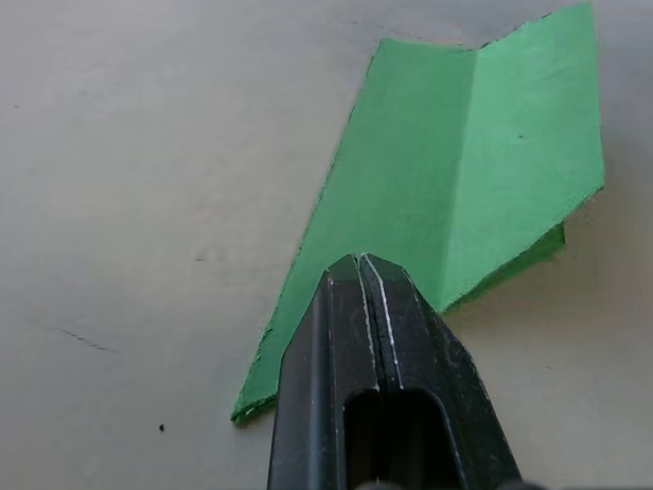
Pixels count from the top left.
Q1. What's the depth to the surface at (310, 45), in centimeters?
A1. around 15.8 centimeters

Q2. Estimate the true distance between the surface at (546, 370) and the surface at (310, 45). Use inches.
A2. around 5.3 inches

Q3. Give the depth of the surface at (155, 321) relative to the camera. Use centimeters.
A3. around 9.3 centimeters

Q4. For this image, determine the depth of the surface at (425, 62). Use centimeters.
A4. around 15.6 centimeters

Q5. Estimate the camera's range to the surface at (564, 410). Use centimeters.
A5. around 9.2 centimeters

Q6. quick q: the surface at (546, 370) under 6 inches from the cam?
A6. yep

